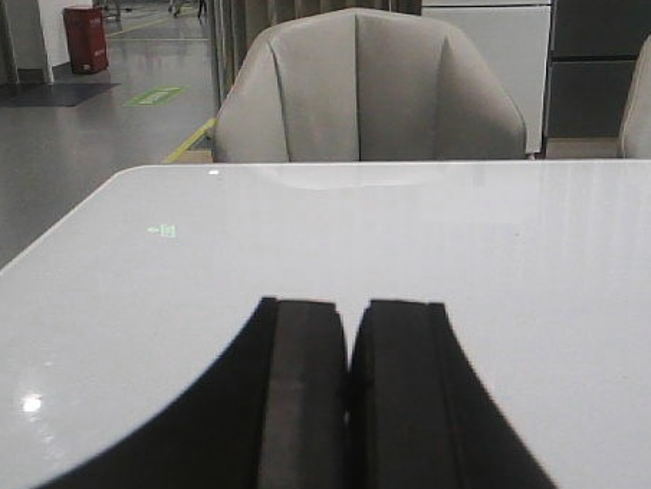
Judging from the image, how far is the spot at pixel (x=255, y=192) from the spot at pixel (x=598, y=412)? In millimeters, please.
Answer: 498 millimeters
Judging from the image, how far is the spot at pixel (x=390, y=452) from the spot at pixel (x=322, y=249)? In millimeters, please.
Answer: 587 millimeters
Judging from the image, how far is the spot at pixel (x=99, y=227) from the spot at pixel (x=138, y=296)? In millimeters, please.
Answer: 177 millimeters
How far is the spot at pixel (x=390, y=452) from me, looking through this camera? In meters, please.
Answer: 0.080 meters
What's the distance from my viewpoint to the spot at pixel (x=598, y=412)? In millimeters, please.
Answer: 425 millimeters
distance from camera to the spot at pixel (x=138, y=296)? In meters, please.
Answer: 0.595 meters
